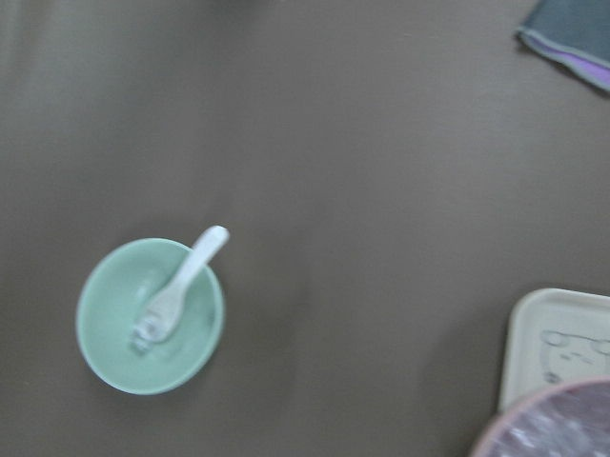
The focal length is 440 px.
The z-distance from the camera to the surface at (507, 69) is 43 cm.
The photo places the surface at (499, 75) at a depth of 43 cm.
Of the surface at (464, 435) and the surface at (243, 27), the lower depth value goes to the surface at (464, 435).
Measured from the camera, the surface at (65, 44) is 52 cm away.
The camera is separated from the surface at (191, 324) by 42 cm.
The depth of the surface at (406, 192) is 43 cm.
